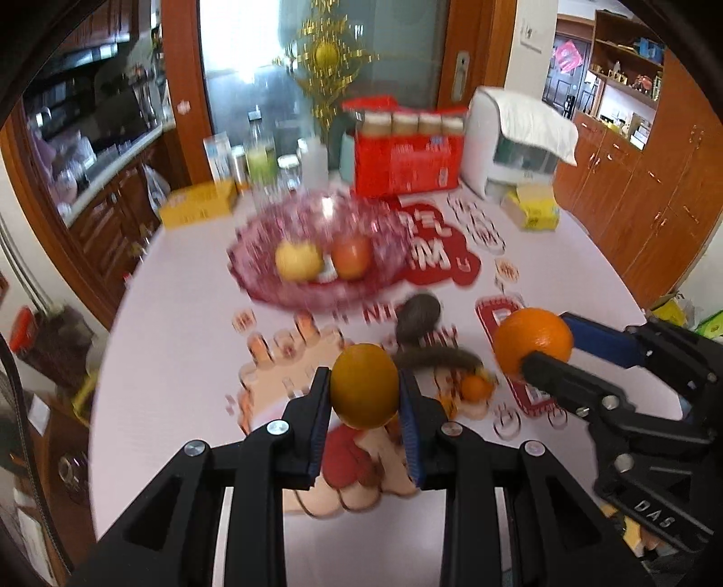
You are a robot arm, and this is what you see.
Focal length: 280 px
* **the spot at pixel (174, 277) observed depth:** 435 mm
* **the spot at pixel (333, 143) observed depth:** 649 mm
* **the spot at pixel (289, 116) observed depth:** 575 mm
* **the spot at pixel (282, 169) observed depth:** 587 mm
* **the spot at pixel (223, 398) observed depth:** 312 mm
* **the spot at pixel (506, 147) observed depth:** 500 mm
